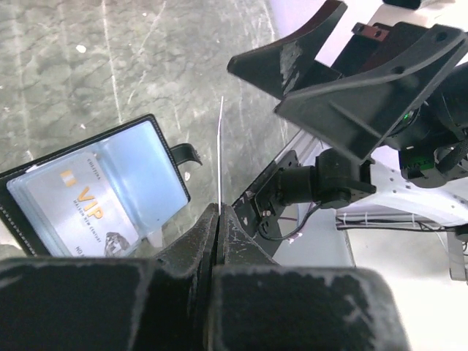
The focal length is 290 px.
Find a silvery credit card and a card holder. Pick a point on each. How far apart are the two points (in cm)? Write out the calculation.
Silvery credit card: pixel (72, 191), depth: about 21.2 cm
Card holder: pixel (91, 197), depth: about 22.4 cm
Offset in the image plane: about 1.0 cm
Depth offset = 22.4 - 21.2 = 1.2 cm
Distance = sqrt(offset in the image plane^2 + depth offset^2) = sqrt(1.0^2 + 1.2^2) = 1.6 cm
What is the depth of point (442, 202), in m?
0.437
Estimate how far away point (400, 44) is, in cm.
21.0
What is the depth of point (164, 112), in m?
0.314
